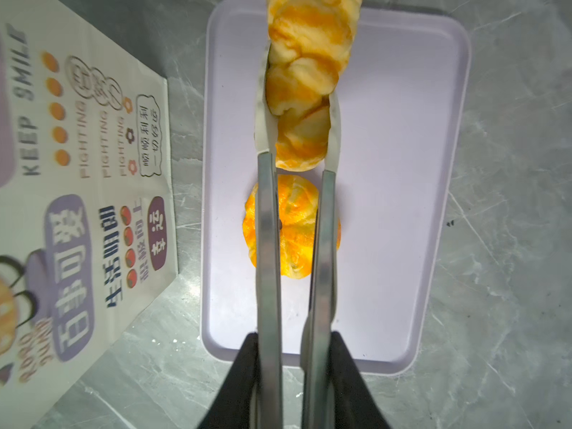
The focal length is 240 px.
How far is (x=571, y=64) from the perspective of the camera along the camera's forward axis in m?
0.248

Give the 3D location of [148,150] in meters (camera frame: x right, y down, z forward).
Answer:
(-0.131, -0.058, 0.232)

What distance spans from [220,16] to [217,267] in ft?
0.840

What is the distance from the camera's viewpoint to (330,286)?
0.091 metres

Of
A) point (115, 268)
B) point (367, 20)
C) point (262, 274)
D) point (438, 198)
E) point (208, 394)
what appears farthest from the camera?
point (208, 394)

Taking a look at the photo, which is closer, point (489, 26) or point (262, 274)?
point (262, 274)

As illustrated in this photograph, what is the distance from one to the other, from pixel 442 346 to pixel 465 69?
1.018 ft

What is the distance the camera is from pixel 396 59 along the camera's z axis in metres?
0.248

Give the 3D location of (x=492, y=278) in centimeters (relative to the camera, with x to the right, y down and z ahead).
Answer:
(25.5, 7.4, 29.3)

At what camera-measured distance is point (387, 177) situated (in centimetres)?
27.0

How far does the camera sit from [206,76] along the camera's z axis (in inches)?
9.68

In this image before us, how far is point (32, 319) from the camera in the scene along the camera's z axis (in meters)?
0.127

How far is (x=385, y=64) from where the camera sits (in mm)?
249

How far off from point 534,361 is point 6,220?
1.728 ft

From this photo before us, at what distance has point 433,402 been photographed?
1.070 ft

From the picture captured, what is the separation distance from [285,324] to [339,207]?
5.99 inches

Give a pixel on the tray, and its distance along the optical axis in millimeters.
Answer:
(396, 186), 271 millimeters

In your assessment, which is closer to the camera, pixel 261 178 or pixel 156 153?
pixel 261 178
